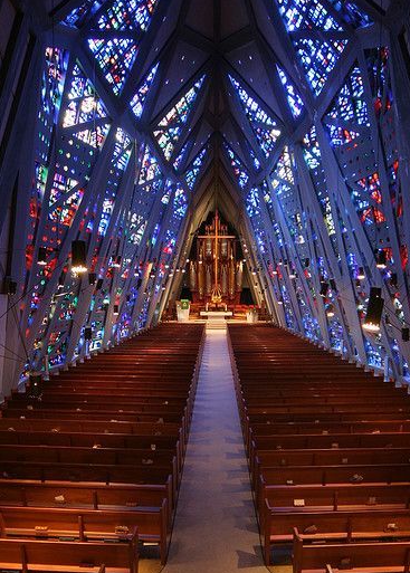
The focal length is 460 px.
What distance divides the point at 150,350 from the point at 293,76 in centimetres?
1092

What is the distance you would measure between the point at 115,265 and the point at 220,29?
10.9m

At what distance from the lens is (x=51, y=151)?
38.0 ft

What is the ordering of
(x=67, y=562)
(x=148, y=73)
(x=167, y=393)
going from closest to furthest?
(x=67, y=562) < (x=167, y=393) < (x=148, y=73)

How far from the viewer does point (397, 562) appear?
4198 mm

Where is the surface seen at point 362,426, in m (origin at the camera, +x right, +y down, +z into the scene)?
(2.76, 2.44, 8.10)

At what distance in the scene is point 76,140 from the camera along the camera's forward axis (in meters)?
12.6

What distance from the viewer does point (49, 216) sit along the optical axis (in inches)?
474

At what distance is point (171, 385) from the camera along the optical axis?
1170cm

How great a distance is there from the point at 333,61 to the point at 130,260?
11.8 m

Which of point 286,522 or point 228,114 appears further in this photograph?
point 228,114

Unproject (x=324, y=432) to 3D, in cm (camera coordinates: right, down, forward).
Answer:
(200, 244, 775)

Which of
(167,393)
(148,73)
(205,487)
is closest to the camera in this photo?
(205,487)

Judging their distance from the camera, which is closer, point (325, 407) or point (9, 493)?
point (9, 493)

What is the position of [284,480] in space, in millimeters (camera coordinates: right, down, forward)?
(1032, 2519, 6065)

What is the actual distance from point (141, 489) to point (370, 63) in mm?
10126

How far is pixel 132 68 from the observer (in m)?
14.4

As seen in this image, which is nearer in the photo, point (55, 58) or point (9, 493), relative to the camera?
point (9, 493)

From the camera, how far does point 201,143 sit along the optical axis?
29.7 m

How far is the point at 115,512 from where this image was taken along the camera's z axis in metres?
4.97

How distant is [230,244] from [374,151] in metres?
29.9

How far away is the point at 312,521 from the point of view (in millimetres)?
4927

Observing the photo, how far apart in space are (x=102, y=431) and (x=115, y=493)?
103 inches
